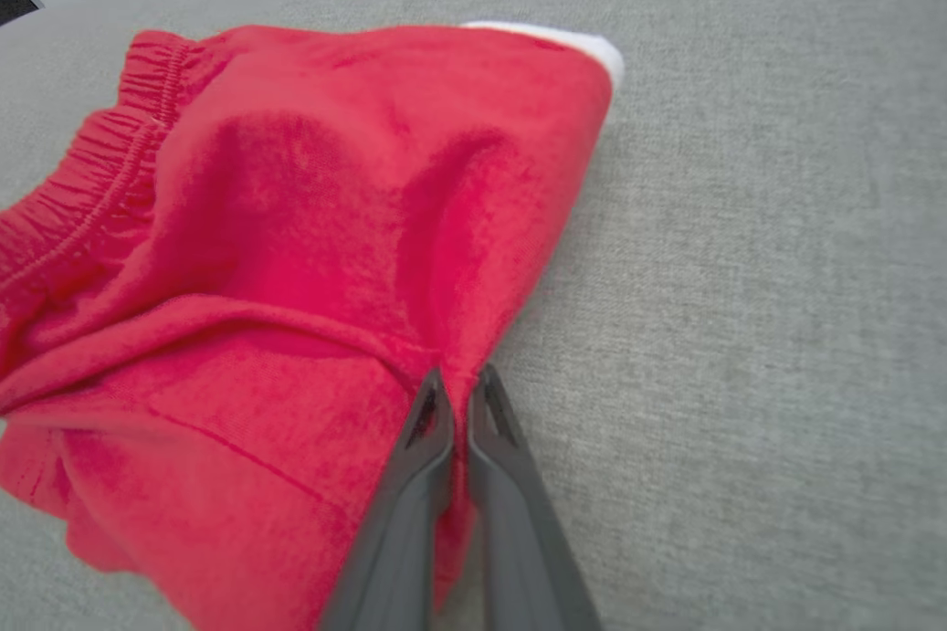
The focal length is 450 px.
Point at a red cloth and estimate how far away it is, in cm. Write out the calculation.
Position in the image: (280, 274)
Edges: (119, 570), (292, 29)
Size in the image = √((292 − 119)² + (570 − 29)²) = 568 px
Physical size ≈ 16.0 cm
Depth = focal length × physical size ÷ size in the image = 450 × 16.0 ÷ 568 = 12.7 cm
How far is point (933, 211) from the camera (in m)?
0.10
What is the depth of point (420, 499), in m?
0.07
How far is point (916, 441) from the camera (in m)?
0.08
